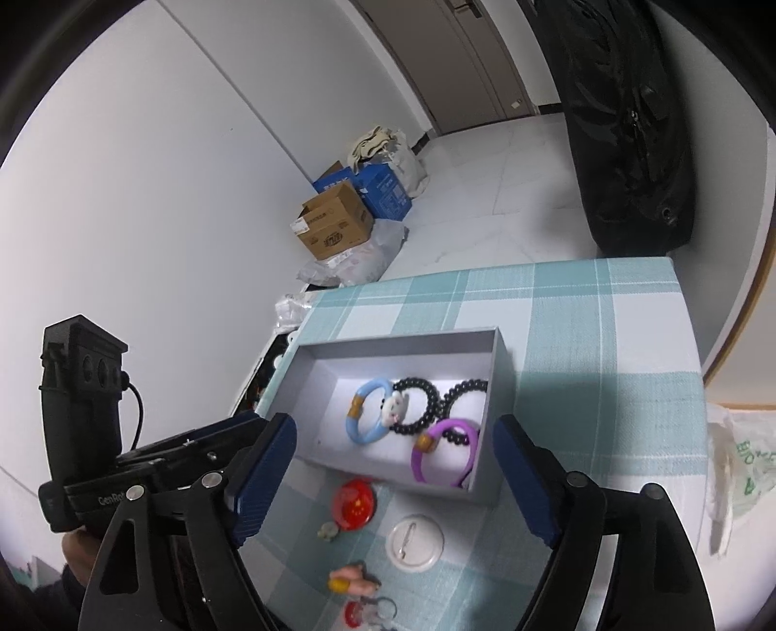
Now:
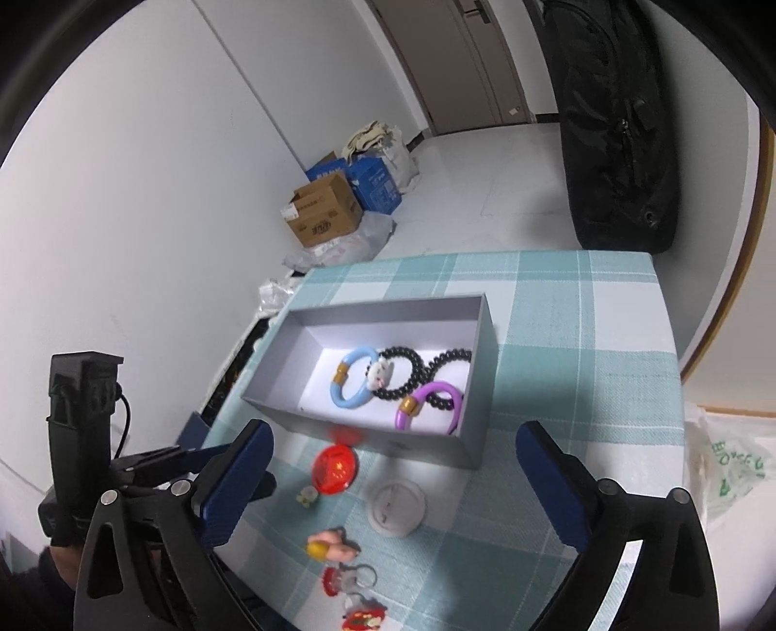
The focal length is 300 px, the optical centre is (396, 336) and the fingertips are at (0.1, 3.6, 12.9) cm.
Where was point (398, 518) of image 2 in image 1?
[416, 553]
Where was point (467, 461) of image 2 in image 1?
[484, 499]
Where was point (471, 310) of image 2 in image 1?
[484, 343]
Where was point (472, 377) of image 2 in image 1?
[488, 412]
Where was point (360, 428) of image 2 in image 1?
[377, 464]
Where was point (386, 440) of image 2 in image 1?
[403, 476]
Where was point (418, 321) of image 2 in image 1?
[431, 354]
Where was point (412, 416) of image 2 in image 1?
[428, 453]
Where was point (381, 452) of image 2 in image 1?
[399, 488]
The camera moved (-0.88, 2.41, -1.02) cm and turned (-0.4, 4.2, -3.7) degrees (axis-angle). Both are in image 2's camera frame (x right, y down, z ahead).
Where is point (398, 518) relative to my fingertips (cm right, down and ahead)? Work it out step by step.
Match in image 1: (416, 553)
Lens distortion: too large to triangulate
Depth by eye ≈ 17.3 cm
Right of the camera ≈ 0.1 cm
Down from the camera ≈ 12.1 cm
Offset = (right, down, depth) − fingertips = (0.1, 12.1, 17.3) − (0.1, 3.6, 12.9) = (0.0, 8.5, 4.4) cm
Between the fingers? no
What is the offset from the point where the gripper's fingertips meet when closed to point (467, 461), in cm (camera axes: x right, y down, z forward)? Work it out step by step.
Match in image 1: (484, 499)
Lens distortion: too large to triangulate
Depth by eye ≈ 16.2 cm
Right of the camera ≈ 4.2 cm
Down from the camera ≈ 7.4 cm
Offset = (right, down, depth) − fingertips = (4.2, 7.4, 16.2) − (0.1, 3.6, 12.9) = (4.1, 3.8, 3.3) cm
Between the fingers? no
